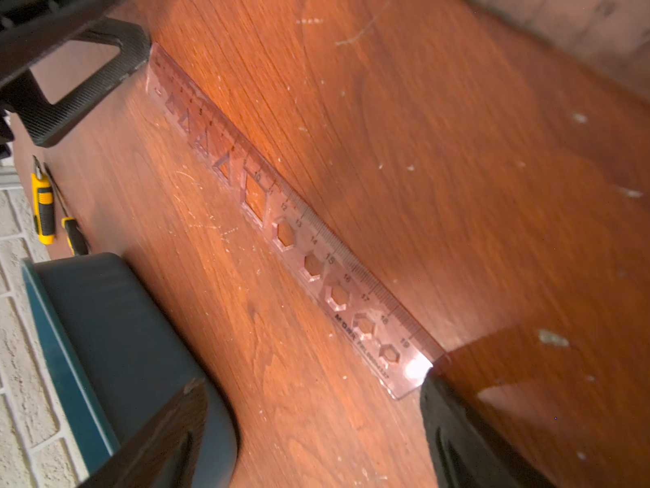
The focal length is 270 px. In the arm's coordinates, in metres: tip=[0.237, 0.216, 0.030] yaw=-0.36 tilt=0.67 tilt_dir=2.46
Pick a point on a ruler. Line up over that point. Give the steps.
Ruler: at (395, 348)
Going straight down, the gripper lands at: (356, 361)
Gap right in the picture ~ 0.017 m
Gap up in the picture ~ 0.013 m
Picture right, in the arm's axes = (cos(yaw), sin(yaw)) = (cos(-0.36), sin(-0.36)) = (0.936, -0.352)
Picture up, in the arm's axes = (-sin(yaw), cos(yaw)) = (0.352, 0.936)
Move = gap right * picture right + gap up * picture up = 0.017 * (0.936, -0.352) + 0.013 * (0.352, 0.936) = (0.020, 0.006) m
New position = tip + move = (0.237, 0.216) + (0.020, 0.006) = (0.257, 0.222) m
Length of the move = sqrt(0.020**2 + 0.006**2) = 0.021 m
Already lined up (within 0.02 m)? 0.021 >= 0.02, so no
